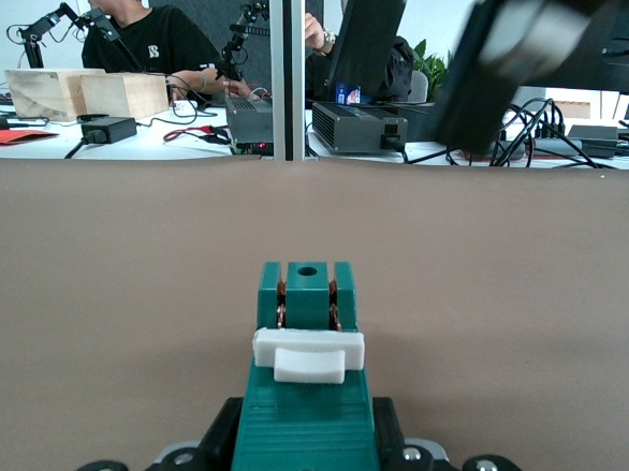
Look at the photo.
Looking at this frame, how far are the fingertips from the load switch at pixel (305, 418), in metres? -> 0.036 m.
